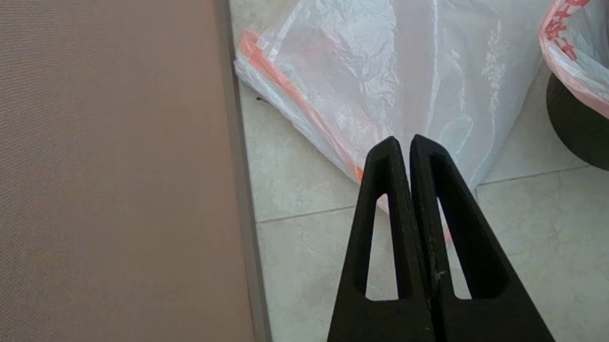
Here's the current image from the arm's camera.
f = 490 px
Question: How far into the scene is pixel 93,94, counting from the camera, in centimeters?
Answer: approx. 39 centimeters

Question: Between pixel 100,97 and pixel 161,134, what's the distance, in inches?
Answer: approx. 3 inches

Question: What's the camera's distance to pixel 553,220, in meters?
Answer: approx. 0.61 meters

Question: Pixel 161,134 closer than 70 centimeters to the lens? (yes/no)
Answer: yes

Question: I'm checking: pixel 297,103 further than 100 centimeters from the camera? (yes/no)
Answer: no

